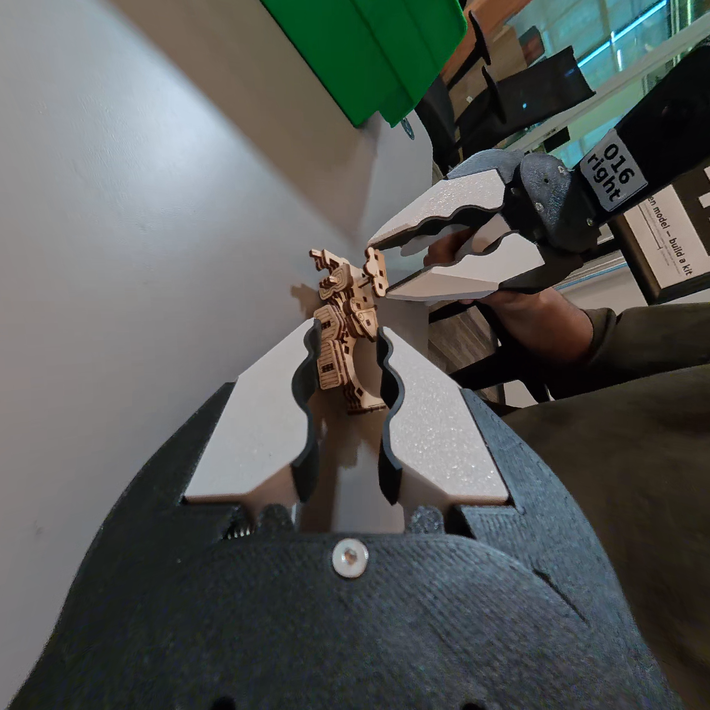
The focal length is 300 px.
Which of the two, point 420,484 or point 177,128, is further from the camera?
point 177,128

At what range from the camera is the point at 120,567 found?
0.171 ft

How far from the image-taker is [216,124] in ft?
0.50

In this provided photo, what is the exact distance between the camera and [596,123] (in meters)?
3.29

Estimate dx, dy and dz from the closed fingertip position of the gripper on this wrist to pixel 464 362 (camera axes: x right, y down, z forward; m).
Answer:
(0.826, 0.069, 2.099)

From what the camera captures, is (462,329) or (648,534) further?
(462,329)

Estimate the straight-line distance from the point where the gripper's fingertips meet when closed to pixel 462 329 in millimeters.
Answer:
2455

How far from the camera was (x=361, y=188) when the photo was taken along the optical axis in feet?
0.81

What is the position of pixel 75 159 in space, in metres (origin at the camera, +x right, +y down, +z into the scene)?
(-0.095, -0.067, 0.102)

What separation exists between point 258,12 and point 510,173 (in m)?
0.20

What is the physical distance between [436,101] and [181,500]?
186.2 centimetres

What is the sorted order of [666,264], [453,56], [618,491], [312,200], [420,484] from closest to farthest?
1. [420,484]
2. [312,200]
3. [618,491]
4. [666,264]
5. [453,56]

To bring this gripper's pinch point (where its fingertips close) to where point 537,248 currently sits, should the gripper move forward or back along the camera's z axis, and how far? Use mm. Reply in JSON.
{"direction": "forward", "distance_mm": 30}

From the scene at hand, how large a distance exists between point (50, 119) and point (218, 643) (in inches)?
6.12

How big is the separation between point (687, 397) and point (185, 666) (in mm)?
356

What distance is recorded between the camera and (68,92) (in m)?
0.10

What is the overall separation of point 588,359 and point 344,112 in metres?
0.38

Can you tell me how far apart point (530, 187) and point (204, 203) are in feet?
0.62

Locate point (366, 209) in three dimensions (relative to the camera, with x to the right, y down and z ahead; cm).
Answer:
(1.0, -11.9, 24.4)

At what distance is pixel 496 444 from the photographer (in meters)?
0.07

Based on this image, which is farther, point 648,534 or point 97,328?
point 648,534

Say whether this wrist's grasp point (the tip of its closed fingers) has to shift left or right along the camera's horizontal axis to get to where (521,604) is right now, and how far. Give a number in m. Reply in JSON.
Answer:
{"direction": "right", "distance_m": 0.025}

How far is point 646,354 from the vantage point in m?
0.32

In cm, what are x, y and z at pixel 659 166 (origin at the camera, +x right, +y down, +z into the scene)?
(16.2, -10.0, 15.8)

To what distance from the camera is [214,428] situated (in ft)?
0.26

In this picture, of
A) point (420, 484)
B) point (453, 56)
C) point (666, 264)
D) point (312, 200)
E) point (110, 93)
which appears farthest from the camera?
point (453, 56)

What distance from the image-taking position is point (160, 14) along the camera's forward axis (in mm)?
144
